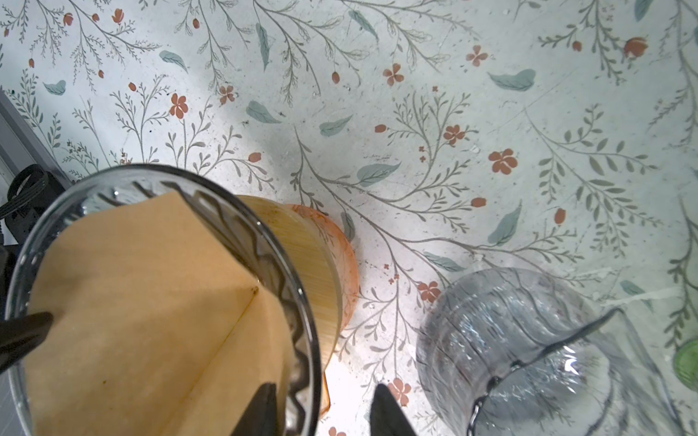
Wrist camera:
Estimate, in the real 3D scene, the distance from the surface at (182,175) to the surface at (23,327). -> 6.5 cm
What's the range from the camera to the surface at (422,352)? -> 20.4 cm
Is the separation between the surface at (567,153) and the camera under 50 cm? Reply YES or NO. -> YES
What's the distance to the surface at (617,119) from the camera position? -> 20.6 cm
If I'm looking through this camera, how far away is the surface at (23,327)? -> 8.5 cm
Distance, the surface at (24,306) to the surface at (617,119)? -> 30.8 cm
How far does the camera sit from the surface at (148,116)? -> 26.0 cm
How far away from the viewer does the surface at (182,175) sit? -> 8.6 cm
